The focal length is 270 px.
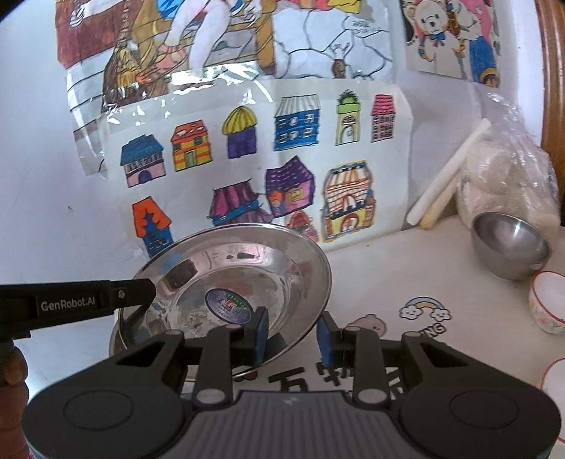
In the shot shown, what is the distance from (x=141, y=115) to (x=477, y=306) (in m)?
0.416

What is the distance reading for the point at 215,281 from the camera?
7.83 inches

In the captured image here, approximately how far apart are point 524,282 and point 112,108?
529 millimetres

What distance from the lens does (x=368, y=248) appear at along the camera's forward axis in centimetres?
36.6

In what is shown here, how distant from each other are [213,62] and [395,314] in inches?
12.65

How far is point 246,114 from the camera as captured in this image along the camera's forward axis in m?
0.266

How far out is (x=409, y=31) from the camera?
0.264m

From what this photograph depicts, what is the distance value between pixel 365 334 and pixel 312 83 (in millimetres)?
270

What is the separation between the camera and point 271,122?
0.905ft

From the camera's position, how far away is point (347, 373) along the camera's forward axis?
21.3 centimetres

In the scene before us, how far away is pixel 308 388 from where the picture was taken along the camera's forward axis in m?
0.205

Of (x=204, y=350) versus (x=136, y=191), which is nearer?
(x=204, y=350)

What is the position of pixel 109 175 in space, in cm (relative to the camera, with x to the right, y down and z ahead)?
(-18.4, -6.0, 24.6)

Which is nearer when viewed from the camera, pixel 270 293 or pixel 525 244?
pixel 270 293

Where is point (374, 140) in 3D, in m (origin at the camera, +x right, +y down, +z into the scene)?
(0.116, -0.116, 0.326)

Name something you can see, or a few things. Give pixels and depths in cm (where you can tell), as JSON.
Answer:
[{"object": "steel bowl", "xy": [511, 248], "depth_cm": 28.3}, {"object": "table", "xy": [381, 259], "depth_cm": 34.3}, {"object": "oval blue-and-green sticker", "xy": [227, 306], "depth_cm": 18.3}, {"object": "plastic bag", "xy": [511, 174], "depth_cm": 28.8}, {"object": "small white bowl", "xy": [558, 302]}]

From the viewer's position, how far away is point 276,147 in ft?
0.951

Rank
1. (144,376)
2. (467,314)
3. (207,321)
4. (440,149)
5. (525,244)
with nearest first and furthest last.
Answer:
(144,376)
(207,321)
(467,314)
(525,244)
(440,149)
